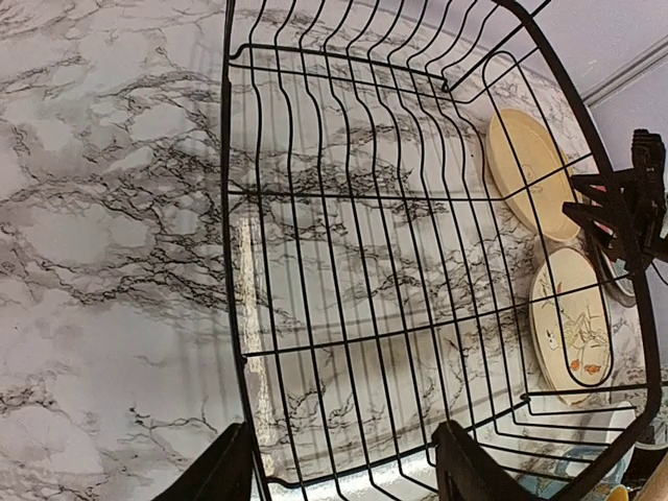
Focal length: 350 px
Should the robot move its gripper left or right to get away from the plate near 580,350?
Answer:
Left
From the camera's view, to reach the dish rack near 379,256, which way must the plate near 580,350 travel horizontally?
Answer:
Left
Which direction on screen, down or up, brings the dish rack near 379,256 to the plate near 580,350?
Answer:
Down
